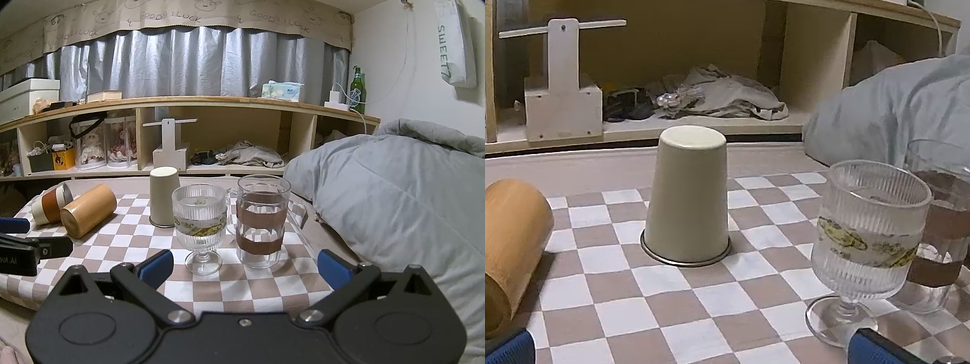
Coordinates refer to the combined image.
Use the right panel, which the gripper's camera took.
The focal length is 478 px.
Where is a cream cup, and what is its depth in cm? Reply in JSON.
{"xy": [687, 197], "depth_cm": 38.5}
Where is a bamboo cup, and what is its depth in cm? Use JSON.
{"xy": [491, 258], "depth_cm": 29.1}
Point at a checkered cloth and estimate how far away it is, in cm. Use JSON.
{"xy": [667, 328], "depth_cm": 33.2}
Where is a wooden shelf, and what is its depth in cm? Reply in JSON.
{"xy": [490, 74], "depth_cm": 67.5}
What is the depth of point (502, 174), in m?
0.65
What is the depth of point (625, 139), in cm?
80.5
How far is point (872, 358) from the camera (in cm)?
12.4
